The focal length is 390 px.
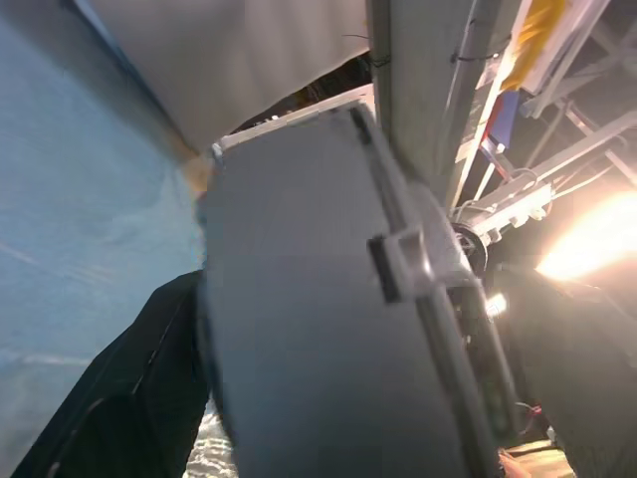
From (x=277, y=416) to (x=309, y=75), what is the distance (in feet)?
2.911

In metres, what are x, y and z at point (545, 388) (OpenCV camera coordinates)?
(0.046, 0.030, 0.080)

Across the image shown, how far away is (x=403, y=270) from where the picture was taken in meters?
0.064

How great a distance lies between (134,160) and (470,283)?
1.589 ft

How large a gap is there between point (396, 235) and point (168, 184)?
1.751 ft

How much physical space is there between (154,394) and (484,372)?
0.182ft

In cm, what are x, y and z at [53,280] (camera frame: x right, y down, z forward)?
(-15.3, 2.1, 22.0)

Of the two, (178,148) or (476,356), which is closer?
(476,356)

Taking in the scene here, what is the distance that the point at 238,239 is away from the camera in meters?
0.071

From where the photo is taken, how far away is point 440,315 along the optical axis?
0.062 metres

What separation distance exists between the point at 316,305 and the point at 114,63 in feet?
2.438

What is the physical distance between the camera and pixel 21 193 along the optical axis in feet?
0.780

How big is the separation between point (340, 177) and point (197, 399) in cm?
5.1

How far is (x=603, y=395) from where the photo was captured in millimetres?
66

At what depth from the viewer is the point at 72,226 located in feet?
0.881

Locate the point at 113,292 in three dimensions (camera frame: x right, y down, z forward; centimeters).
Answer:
(-14.4, 3.4, 26.9)

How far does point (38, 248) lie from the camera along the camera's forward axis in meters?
0.223

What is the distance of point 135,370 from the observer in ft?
0.204

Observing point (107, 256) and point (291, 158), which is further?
point (107, 256)

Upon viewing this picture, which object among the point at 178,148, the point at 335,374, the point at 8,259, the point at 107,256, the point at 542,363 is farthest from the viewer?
the point at 178,148

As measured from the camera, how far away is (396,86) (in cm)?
78.7

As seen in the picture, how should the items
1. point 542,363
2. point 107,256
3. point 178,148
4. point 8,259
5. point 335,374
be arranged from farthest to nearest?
point 178,148 > point 107,256 > point 8,259 > point 542,363 > point 335,374

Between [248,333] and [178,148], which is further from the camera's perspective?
[178,148]
